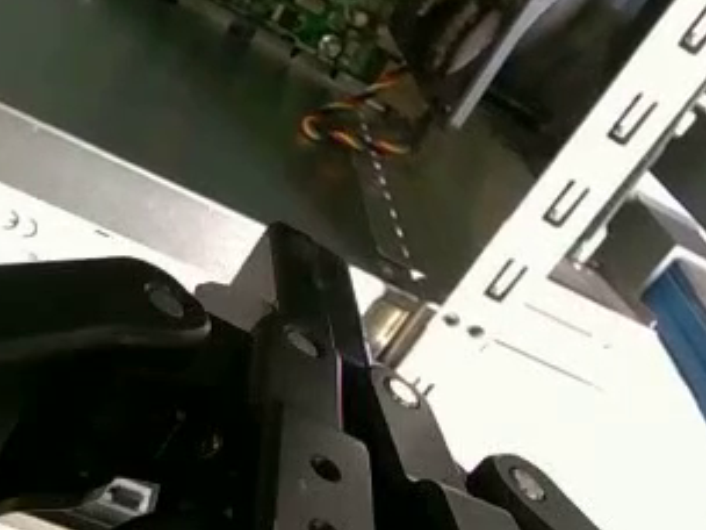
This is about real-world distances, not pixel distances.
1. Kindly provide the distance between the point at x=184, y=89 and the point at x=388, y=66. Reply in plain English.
The 3D distance between the point at x=184, y=89 and the point at x=388, y=66 comes to 81 millimeters.
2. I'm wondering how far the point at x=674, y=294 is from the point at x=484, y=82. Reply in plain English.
The distance of the point at x=484, y=82 from the point at x=674, y=294 is about 198 millimeters.
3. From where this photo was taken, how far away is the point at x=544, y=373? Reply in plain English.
Looking through the camera, the point at x=544, y=373 is about 449 millimeters away.
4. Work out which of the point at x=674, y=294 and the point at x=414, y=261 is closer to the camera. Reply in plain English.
Between the point at x=674, y=294 and the point at x=414, y=261, the one that comes first in depth is the point at x=414, y=261.
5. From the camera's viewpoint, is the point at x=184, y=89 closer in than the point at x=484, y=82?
no
